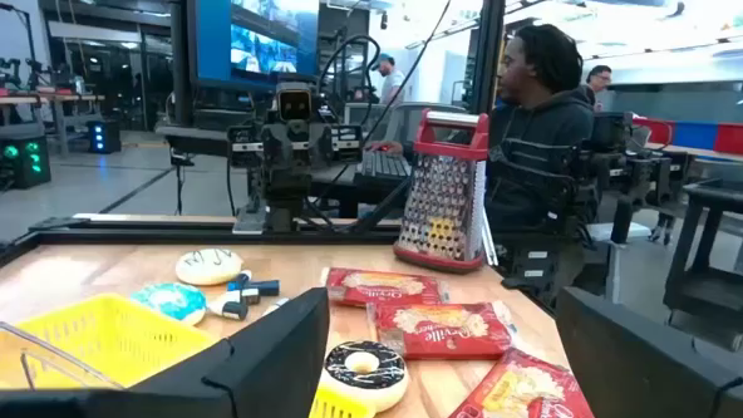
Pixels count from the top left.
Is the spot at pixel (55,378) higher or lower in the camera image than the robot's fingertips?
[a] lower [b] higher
[a] lower
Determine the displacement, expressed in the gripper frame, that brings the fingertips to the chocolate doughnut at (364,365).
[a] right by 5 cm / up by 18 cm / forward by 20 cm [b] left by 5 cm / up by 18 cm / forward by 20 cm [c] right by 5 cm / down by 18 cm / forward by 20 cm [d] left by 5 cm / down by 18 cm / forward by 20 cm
[d] left by 5 cm / down by 18 cm / forward by 20 cm
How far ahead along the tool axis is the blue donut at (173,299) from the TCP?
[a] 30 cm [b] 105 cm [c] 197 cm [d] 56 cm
[a] 30 cm
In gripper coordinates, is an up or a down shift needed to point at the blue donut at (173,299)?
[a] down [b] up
[a] down
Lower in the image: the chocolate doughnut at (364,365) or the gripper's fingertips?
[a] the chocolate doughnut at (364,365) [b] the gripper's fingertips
[a] the chocolate doughnut at (364,365)
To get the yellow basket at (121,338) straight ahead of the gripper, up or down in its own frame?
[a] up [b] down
[b] down
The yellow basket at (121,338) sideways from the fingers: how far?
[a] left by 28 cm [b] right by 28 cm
[a] left by 28 cm
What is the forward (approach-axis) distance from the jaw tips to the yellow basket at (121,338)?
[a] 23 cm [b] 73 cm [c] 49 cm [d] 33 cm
[a] 23 cm
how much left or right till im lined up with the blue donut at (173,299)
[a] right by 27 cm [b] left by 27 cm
[b] left by 27 cm
